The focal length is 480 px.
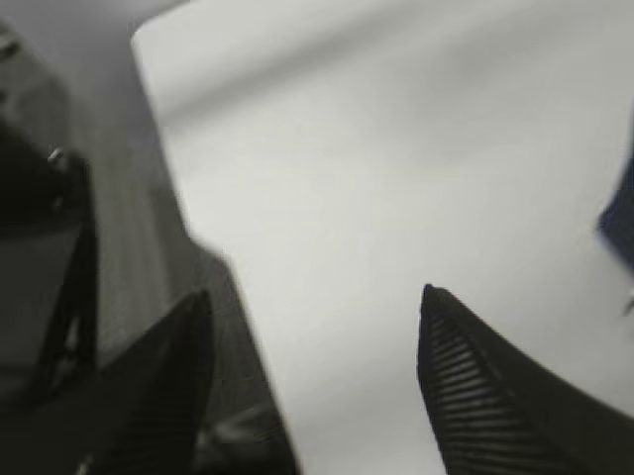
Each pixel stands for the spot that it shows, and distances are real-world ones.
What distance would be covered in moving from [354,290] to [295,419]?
95 millimetres

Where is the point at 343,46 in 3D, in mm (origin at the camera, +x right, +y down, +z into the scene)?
(27, -195, 549)

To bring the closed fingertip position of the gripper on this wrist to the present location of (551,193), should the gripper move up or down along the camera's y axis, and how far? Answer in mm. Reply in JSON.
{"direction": "up", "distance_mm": 44}

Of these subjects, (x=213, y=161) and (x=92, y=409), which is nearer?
(x=92, y=409)

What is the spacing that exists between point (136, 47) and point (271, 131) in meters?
0.345

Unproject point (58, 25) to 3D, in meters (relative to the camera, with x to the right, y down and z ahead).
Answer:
(-0.365, -0.272, 0.687)

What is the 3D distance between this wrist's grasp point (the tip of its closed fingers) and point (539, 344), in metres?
0.220

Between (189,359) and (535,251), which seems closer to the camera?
(189,359)

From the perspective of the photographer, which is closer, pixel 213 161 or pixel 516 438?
pixel 516 438

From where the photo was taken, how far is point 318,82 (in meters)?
0.523

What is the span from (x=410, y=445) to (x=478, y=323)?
215 millimetres

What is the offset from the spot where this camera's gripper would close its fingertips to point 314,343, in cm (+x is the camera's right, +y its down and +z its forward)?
(-0.2, 6.2, 21.8)

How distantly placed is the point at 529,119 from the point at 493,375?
14.38 inches

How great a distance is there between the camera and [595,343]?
28.0 centimetres

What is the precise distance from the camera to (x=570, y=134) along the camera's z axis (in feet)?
1.232

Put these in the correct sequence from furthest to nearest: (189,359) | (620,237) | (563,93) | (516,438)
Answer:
1. (563,93)
2. (620,237)
3. (189,359)
4. (516,438)

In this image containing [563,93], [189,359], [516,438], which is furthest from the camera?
[563,93]

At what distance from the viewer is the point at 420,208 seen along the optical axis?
1.240ft

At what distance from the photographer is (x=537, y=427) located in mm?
65

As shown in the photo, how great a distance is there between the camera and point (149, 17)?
0.719m

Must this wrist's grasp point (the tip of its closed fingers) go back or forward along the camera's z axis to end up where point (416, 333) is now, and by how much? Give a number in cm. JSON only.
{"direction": "forward", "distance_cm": 19.8}

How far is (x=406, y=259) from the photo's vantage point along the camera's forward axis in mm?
355

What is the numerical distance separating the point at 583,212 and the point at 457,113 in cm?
14.3

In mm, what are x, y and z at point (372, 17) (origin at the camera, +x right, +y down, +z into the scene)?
(62, -233, 563)

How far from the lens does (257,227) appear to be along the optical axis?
16.67 inches

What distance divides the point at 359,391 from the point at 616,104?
294 millimetres

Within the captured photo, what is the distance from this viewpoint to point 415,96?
45.9cm
